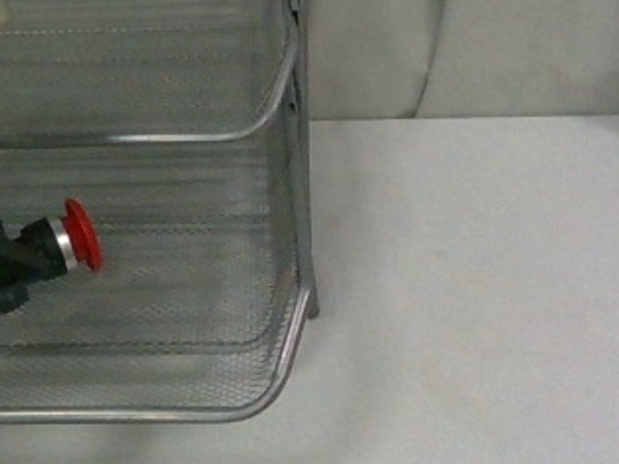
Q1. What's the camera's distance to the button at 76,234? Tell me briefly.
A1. 14.1 inches, roughly.

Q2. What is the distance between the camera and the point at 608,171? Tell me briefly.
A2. 26.3 inches, roughly.

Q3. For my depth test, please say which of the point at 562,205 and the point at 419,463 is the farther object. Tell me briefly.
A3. The point at 562,205 is the farther one.

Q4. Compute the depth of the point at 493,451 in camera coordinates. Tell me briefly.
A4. About 16.8 inches from the camera.

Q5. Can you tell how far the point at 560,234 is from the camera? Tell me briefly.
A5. It's 23.3 inches away.

